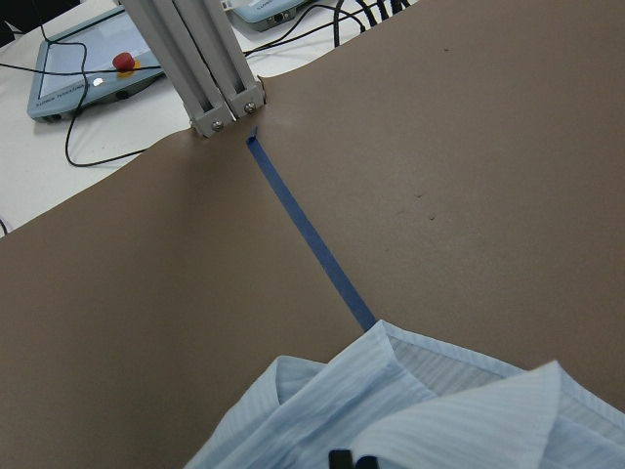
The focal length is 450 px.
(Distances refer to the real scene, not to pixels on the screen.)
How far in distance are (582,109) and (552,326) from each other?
16.7cm

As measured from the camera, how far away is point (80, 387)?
30.2cm

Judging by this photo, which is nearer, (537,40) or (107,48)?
(537,40)

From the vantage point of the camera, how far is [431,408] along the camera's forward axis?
196 millimetres

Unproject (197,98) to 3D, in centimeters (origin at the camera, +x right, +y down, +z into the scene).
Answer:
(-9.6, -11.2, 37.3)

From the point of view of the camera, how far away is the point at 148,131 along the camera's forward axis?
2.020 ft

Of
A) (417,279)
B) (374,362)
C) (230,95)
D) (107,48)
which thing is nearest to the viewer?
(374,362)

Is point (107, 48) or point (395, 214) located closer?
point (395, 214)

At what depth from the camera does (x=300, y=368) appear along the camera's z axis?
26.7cm

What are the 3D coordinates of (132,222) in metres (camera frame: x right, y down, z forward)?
(-0.150, -0.009, 0.374)

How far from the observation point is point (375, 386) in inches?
9.76

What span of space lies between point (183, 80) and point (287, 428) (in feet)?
0.88

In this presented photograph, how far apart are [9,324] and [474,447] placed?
1.128ft

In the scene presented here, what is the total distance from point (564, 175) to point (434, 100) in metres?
0.12

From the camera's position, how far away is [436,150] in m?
0.33

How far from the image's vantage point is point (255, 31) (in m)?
0.68

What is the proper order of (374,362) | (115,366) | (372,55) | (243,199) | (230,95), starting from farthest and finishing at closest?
(372,55) → (230,95) → (243,199) → (115,366) → (374,362)

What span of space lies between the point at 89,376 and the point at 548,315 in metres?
0.29

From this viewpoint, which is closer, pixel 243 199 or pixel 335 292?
pixel 335 292

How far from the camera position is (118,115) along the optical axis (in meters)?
0.65

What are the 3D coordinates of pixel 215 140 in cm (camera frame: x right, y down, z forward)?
(-8.7, -8.2, 39.8)

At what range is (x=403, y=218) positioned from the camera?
0.31 metres

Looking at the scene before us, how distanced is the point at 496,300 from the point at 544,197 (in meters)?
0.08
